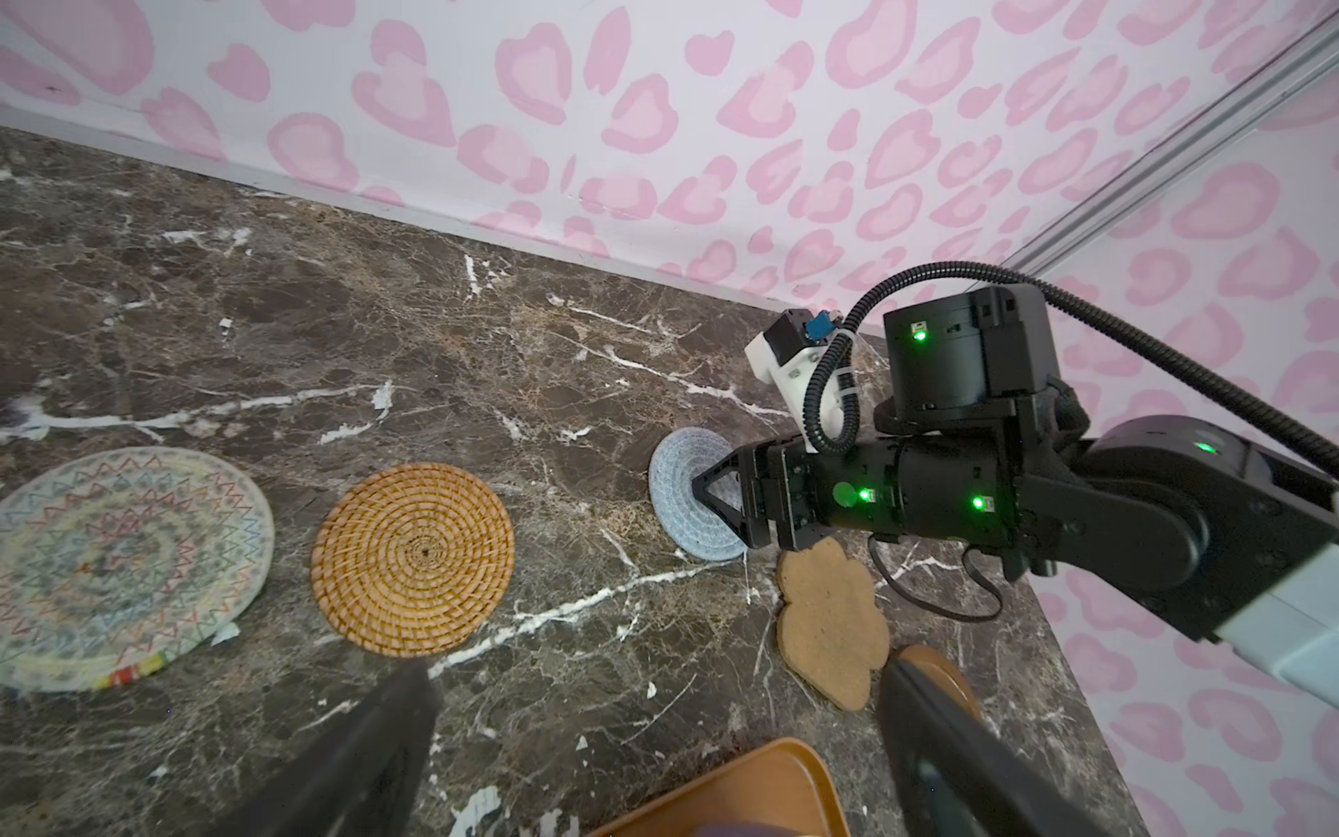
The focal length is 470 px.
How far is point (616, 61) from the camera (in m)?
0.352
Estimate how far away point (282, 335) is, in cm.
30.2
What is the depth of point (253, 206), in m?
0.334
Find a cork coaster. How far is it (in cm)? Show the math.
Pixel: (415, 542)
Edge pixels: (339, 502), (488, 614)
Size in pixels = √((488 − 339)² + (614 − 502)²) = 186 px
Physical size ≈ 10.5 cm
Distance from the camera = focal length × physical size / size in pixels = 470 × 10.5 / 186 = 26.5 cm
